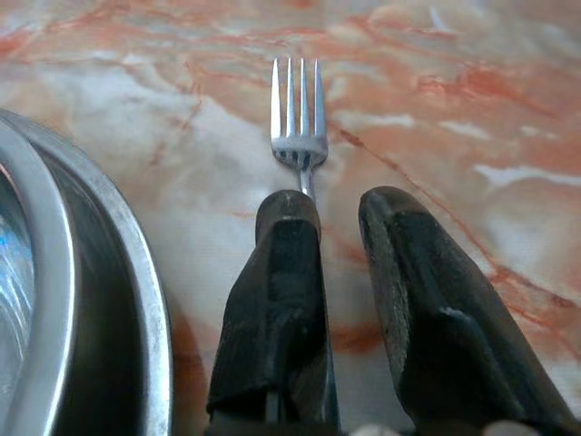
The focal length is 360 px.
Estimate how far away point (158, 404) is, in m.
0.069
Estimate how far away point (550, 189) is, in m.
0.147
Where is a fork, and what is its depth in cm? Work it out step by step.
Pixel: (303, 150)
Edge pixels: (271, 129), (325, 129)
Apparent span = 325 - 271 = 54 px
Actual span ≈ 2.2 cm
Depth = focal length × actual span / apparent span = 360 × 2.2 / 54 = 14.7 cm
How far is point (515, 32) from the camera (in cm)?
22.8
